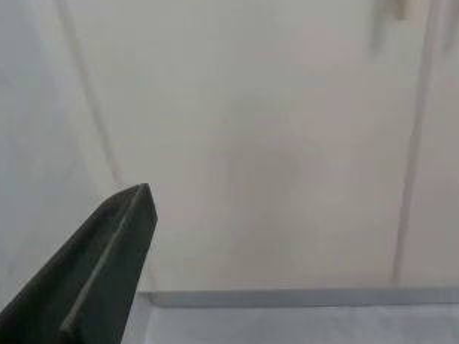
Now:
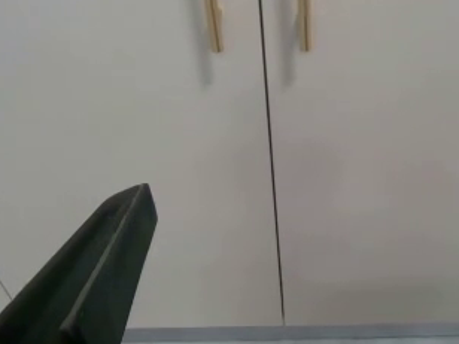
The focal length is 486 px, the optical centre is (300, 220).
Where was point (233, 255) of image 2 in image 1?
[363, 216]
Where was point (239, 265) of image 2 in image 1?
[366, 226]
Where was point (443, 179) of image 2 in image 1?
out of view
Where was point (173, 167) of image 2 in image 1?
[329, 131]
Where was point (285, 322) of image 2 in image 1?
[396, 283]
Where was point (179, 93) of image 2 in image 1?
[351, 60]
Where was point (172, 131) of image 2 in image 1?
[336, 97]
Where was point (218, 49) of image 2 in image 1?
[399, 17]
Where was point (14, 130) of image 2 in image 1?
[193, 94]
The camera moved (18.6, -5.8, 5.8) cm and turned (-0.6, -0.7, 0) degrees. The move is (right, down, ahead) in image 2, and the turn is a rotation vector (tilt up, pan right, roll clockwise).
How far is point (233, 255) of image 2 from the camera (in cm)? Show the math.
Same point in image 1: (363, 216)
Lens distortion: small
With the camera's turn undone = (363, 216) rotated by (0.6, 0.7, 0) degrees = (369, 211)
Shift in x = 369 - 233 = 136 px
Pixels from centre = 369 - 300 = 69 px
Depth = (focal length * move right - pixels from centre * move ahead) / shift = (486 * 18.6 - 69 * 5.8) / 136 = (9039.6 - 400.2) / 136 = 8639.4 / 136 = 63.5 cm
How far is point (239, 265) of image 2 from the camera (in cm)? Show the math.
Same point in image 1: (366, 226)
Lens distortion: small
With the camera's turn undone = (366, 226) rotated by (0.6, 0.7, 0) degrees = (372, 221)
Shift in x = 372 - 239 = 133 px
Pixels from centre = 372 - 300 = 72 px
Depth = (focal length * move right - pixels from centre * move ahead) / shift = (486 * 18.6 - 72 * 5.8) / 133 = (9039.6 - 417.6) / 133 = 8622 / 133 = 64.8 cm
